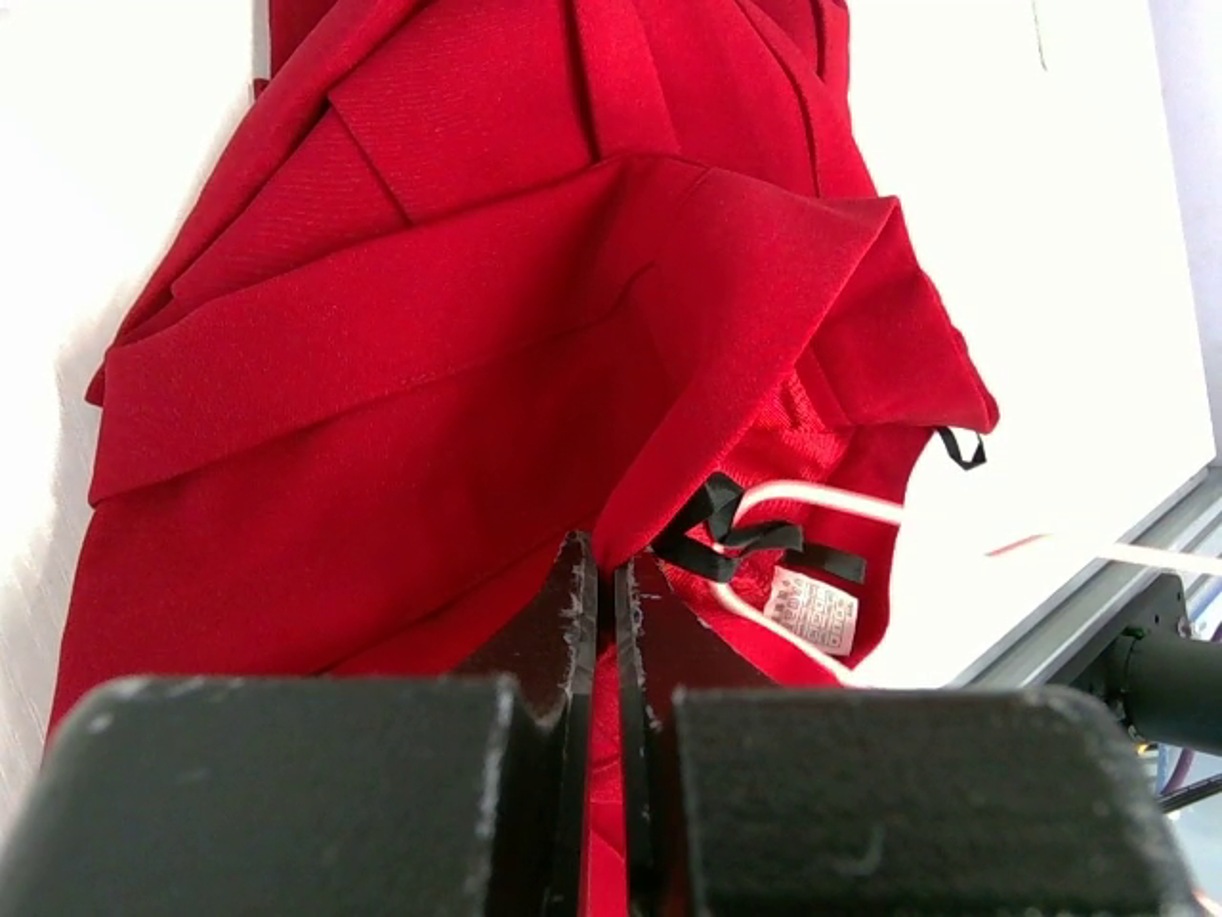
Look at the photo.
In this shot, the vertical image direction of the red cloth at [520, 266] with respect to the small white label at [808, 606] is up.
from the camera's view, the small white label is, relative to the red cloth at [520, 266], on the right.
